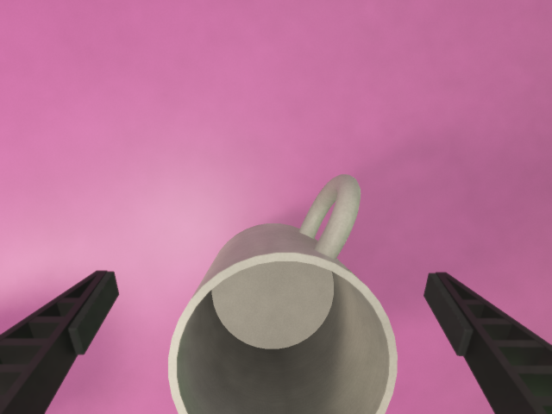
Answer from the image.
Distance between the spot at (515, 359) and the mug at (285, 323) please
15.7 cm
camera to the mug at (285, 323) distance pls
23.7 cm
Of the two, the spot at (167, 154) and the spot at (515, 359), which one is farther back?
the spot at (167, 154)
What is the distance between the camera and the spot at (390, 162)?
23.8 cm
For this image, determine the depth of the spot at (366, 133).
23.6 cm
